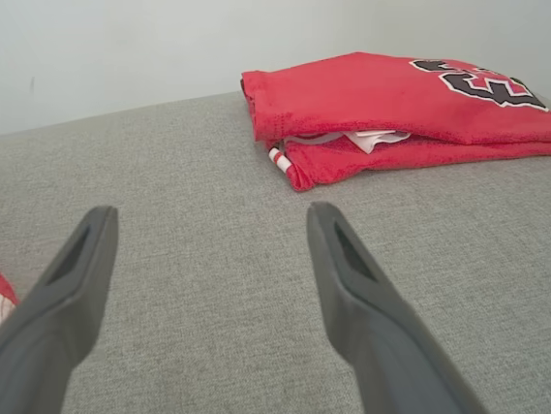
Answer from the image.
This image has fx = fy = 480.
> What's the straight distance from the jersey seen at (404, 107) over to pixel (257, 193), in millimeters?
115 millimeters
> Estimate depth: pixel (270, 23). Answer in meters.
0.606 meters
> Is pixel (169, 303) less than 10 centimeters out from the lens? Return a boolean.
false
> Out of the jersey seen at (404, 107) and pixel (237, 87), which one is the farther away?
pixel (237, 87)
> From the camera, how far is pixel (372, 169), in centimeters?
31.5 centimeters
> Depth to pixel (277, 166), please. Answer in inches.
12.8 inches
